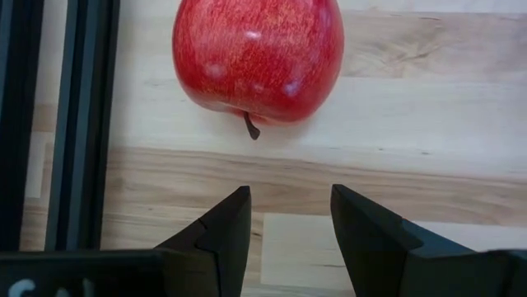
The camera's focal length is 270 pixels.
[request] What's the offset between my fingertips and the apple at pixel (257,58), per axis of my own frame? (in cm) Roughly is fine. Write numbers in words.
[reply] left: one centimetre / up: five centimetres / forward: one centimetre
